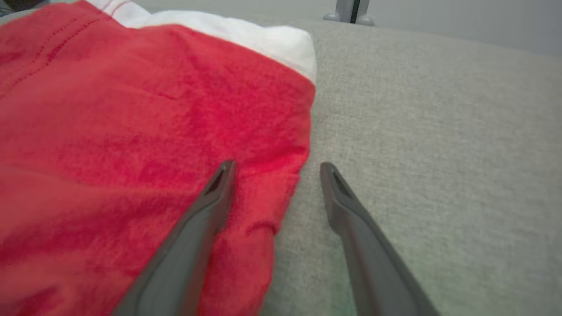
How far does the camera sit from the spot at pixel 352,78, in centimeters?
about 15.4 cm
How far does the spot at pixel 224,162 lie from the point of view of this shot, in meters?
about 0.099 m
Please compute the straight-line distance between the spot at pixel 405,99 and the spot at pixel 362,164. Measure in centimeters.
about 6.3 cm
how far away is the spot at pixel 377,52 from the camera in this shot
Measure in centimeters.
about 17.6 cm
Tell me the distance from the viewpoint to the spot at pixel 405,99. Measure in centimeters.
about 14.0 cm
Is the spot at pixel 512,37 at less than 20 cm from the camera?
no
